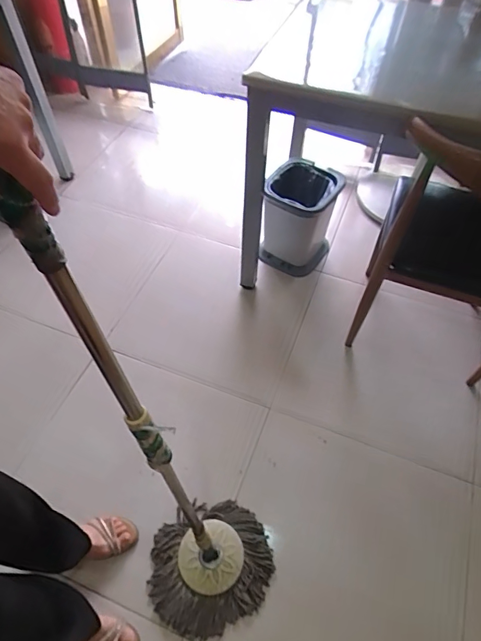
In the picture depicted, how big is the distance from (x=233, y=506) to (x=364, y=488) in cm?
36.4

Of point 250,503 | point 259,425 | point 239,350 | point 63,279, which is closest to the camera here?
point 63,279

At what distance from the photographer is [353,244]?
1.56 meters

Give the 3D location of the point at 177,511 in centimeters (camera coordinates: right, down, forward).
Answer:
(-16.5, 49.8, 107.2)

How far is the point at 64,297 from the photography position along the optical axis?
0.43 m

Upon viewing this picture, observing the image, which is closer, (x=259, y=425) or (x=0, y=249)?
(x=259, y=425)

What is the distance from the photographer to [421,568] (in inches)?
42.46

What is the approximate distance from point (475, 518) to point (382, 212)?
1142mm

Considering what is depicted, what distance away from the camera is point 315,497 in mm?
1102

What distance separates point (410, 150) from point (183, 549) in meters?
1.59

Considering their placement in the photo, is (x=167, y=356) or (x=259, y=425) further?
(x=167, y=356)

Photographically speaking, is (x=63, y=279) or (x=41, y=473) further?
(x=41, y=473)

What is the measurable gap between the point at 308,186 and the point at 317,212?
0.14 metres

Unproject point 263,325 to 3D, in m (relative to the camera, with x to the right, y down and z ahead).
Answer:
(0.080, 0.018, 1.456)

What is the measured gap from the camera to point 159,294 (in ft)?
5.31

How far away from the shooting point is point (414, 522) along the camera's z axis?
1.12 m

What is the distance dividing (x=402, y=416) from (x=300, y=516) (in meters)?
0.43

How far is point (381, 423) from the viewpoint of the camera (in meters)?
1.21

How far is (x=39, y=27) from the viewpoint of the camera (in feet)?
5.99

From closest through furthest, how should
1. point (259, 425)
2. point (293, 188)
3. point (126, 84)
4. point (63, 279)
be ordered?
point (63, 279) < point (259, 425) < point (293, 188) < point (126, 84)

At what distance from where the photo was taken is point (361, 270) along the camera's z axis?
1.49m

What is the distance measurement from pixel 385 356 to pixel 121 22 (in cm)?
181.7

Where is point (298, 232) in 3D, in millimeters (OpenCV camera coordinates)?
(187, -286, 1332)
